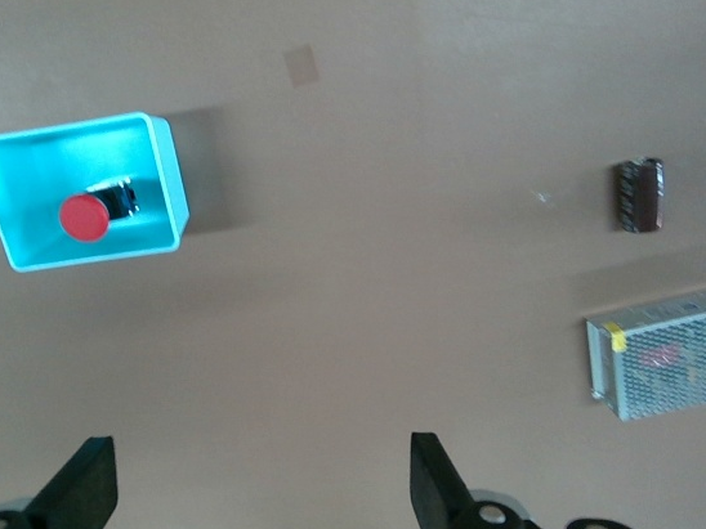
Question: What's the depth to the cyan box (cm)? Reply in plain English.
Answer: It's roughly 43.6 cm from the lens.

Question: Measure how far the cyan box near (28, 169) and the red button near (83, 214) are from each other. Use cm. Reply in plain English.
Answer: Just about 9.9 cm.

Question: The red button width (cm)? Reply in plain English.
Answer: Looks like 3.7 cm.

